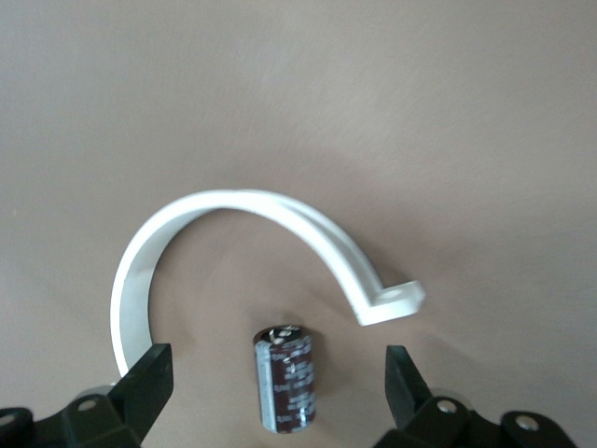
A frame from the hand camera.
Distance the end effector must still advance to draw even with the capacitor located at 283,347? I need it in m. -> 0.018
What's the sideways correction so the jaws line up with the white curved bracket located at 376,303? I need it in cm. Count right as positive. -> 4.4
